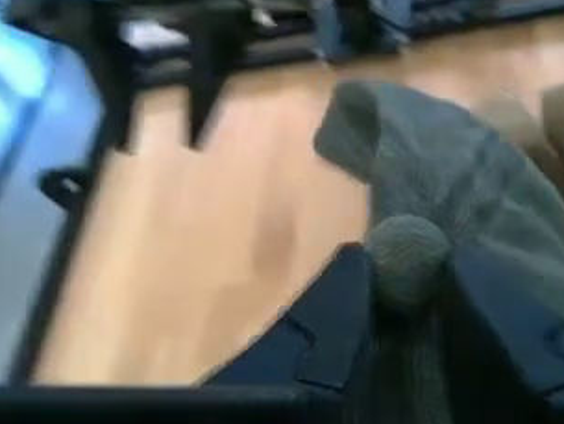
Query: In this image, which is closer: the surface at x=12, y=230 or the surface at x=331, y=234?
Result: The surface at x=331, y=234
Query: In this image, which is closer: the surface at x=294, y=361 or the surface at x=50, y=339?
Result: The surface at x=294, y=361
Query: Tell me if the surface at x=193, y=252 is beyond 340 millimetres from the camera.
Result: Yes
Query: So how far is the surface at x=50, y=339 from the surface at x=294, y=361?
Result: 698 millimetres
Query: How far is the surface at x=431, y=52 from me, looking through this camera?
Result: 721 millimetres
